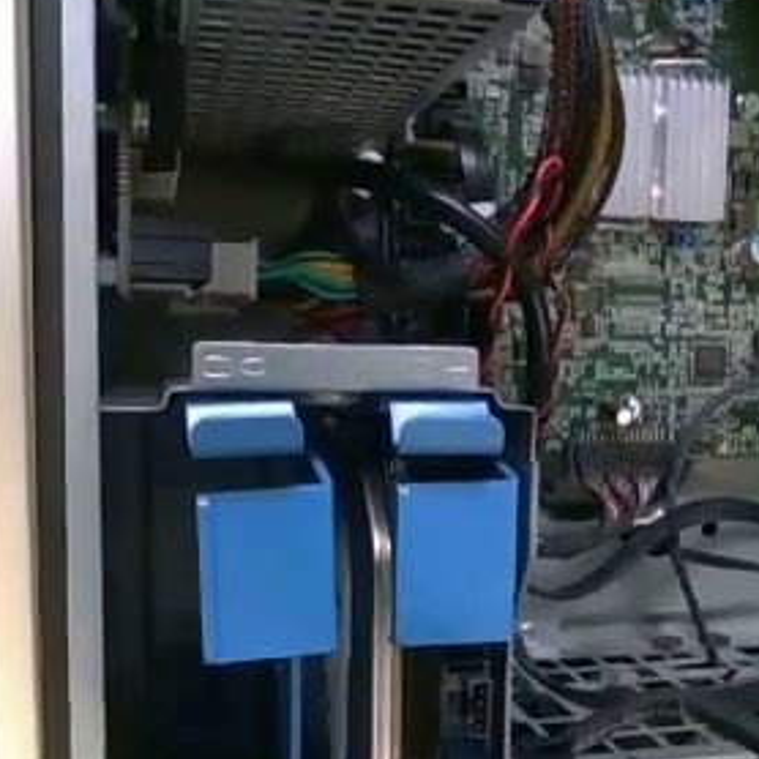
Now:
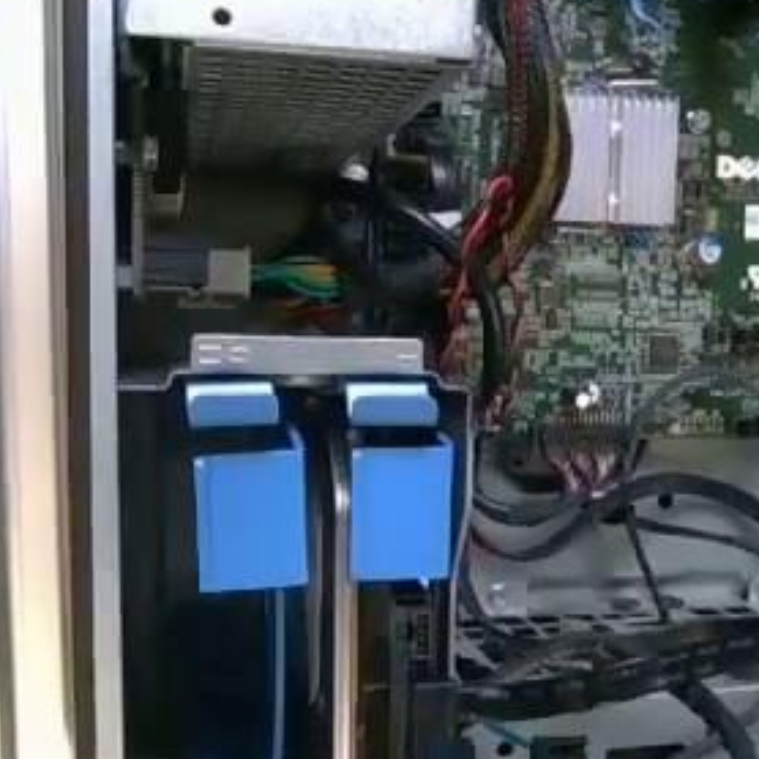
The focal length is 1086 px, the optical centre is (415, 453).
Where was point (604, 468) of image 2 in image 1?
[646, 492]
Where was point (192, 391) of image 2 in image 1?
[194, 413]
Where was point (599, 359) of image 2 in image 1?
[640, 370]
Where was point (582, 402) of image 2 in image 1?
[623, 419]
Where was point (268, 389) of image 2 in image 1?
[289, 409]
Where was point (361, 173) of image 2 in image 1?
[378, 159]
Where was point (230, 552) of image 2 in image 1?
[243, 614]
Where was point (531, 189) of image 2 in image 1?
[579, 175]
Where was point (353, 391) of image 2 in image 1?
[399, 412]
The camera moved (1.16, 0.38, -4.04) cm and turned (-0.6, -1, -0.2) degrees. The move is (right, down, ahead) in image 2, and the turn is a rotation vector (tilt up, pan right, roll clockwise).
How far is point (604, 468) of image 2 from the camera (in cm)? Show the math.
Match in image 1: (646, 492)
Lens distortion: small
With the camera's turn undone = (646, 492) rotated by (0.6, 1, 0.2) degrees = (666, 482)
Shift in x = 666 - 604 = 62 px
Pixels from centre = 666 - 415 = 251 px
Depth = (focal length * move right - pixels from centre * move ahead) / shift = (1086 * 1.16 - 251 * (-4.04)) / 62 = (1259.76 - (-1014.04)) / 62 = 2273.8 / 62 = 36.7 cm
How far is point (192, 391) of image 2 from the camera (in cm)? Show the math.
Match in image 1: (194, 413)
Lens distortion: small
With the camera's turn undone = (194, 413) rotated by (0.6, 1, 0.2) degrees = (214, 401)
Shift in x = 214 - 192 = 22 px
Pixels from centre = 214 - 415 = -201 px
Depth = (focal length * move right - pixels from centre * move ahead) / shift = (1086 * 1.16 - (-201) * (-4.04)) / 22 = (1259.76 - 812.04) / 22 = 447.72 / 22 = 20.4 cm
